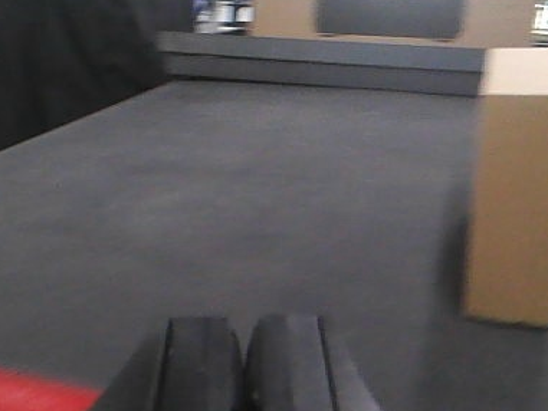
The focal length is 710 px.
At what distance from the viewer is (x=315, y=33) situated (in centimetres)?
135.9

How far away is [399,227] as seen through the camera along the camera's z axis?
0.60 meters

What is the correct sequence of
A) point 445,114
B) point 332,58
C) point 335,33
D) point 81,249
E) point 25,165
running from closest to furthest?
point 81,249
point 25,165
point 445,114
point 332,58
point 335,33

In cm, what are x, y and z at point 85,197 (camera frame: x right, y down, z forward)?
(-17.2, -0.7, 63.8)

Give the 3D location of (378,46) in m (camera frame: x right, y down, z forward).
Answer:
(0.167, -0.254, 1.137)

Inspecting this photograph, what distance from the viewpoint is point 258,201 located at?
2.130 feet

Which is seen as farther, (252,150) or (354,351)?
(252,150)

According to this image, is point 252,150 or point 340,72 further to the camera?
point 340,72

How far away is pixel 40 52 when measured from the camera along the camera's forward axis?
125.8 centimetres

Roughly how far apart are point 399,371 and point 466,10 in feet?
3.60

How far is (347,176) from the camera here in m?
0.72

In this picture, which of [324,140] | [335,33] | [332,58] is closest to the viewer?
[324,140]

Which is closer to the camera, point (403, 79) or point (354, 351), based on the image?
point (354, 351)

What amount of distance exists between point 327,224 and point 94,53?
2.640ft

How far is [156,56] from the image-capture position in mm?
1281

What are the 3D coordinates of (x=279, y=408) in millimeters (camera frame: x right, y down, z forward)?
(1, 25, 90)

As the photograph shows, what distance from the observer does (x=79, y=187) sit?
66.3 cm

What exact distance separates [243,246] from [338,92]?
607 millimetres

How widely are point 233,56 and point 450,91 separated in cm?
35.2

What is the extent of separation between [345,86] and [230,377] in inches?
42.41

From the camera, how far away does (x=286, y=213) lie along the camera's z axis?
627 millimetres

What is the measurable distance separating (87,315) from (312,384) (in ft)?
1.22

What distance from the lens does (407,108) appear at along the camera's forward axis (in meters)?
1.01
